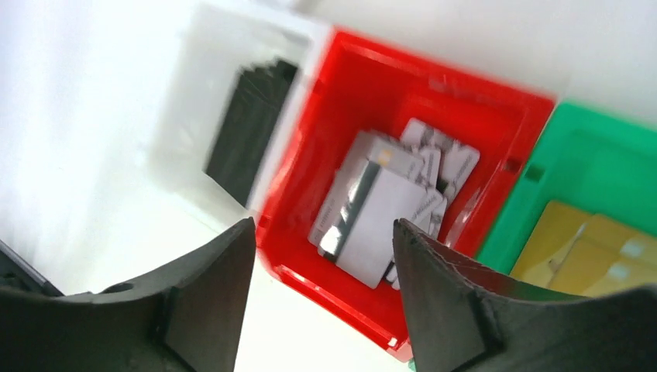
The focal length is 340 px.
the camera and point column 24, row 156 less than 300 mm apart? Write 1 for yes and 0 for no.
0
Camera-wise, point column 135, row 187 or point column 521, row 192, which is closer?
point column 521, row 192
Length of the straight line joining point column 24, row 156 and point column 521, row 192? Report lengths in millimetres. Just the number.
587
